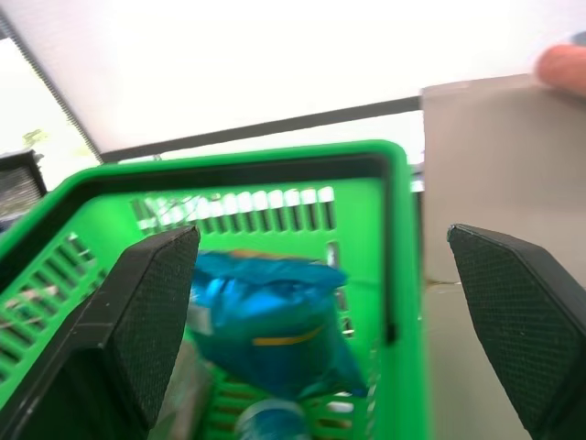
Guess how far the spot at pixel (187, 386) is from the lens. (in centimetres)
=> Looks like 26.7 cm.
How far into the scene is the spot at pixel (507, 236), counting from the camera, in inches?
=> Depth: 3.2 in.
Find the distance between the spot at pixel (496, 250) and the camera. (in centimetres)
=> It's roughly 7.9 cm from the lens.
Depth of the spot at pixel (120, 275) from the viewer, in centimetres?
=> Maybe 6.8 cm.
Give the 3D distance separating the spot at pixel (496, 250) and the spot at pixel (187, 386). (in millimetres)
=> I'd say 254 mm.
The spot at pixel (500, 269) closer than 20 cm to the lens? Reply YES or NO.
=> YES
